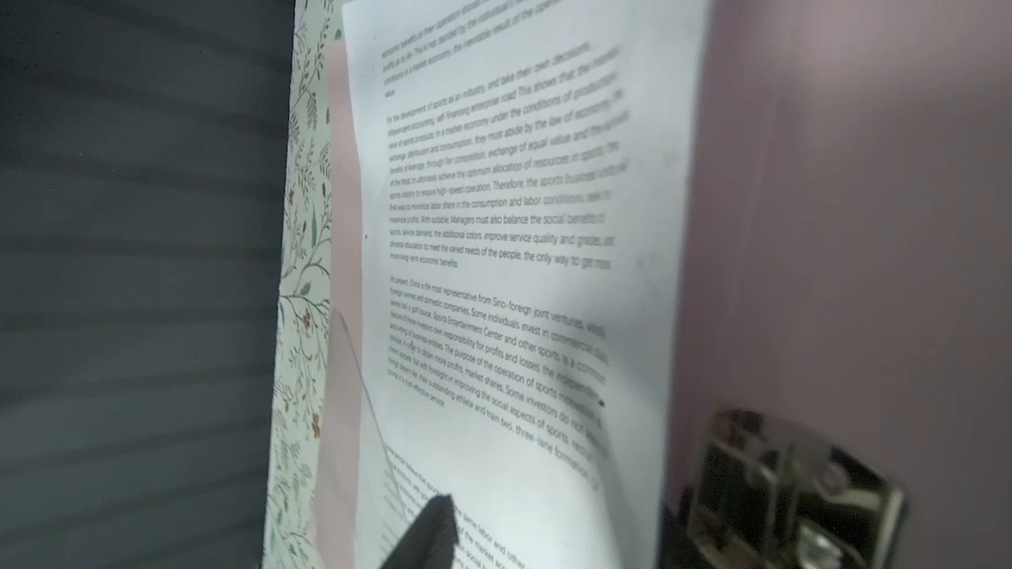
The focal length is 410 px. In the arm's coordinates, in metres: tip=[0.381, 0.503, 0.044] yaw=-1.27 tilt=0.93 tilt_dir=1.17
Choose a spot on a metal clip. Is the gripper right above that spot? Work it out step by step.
Metal clip: pixel (787, 515)
Spot straight below the gripper: (613, 484)
Gap right in the image ~ 0.044 m
Gap up in the image ~ 0.005 m, ignoring height (the point only appears below the landing spot because of the viewpoint)
Image right, in the arm's axes = (cos(yaw), sin(yaw)) = (cos(-1.27), sin(-1.27)) = (0.296, -0.955)
Image up, in the arm's axes = (-sin(yaw), cos(yaw)) = (0.955, 0.296)
Move = gap right * image right + gap up * image up = 0.044 * (0.296, -0.955) + 0.005 * (0.955, 0.296) = (0.018, -0.041) m
Target = tip + move = (0.381, 0.503) + (0.018, -0.041) = (0.399, 0.462) m
Distance to move = sqrt(0.018**2 + (-0.041)**2) = 0.045 m
Lined up (within 0.02 m)? 0.045 >= 0.02, so no
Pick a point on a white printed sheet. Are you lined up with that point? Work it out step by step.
White printed sheet: pixel (521, 213)
Spot straight below the gripper: (613, 484)
Gap right in the image ~ -0.027 m
Gap up in the image ~ 0.074 m
Image right, in the arm's axes = (cos(yaw), sin(yaw)) = (cos(-1.27), sin(-1.27)) = (0.296, -0.955)
Image up, in the arm's axes = (-sin(yaw), cos(yaw)) = (0.955, 0.296)
Move = gap right * image right + gap up * image up = -0.027 * (0.296, -0.955) + 0.074 * (0.955, 0.296) = (0.063, 0.048) m
Target = tip + move = (0.381, 0.503) + (0.063, 0.048) = (0.444, 0.551) m
Distance to move = sqrt(0.063**2 + 0.048**2) = 0.079 m
Lined up (within 0.02 m)? 0.079 >= 0.02, so no
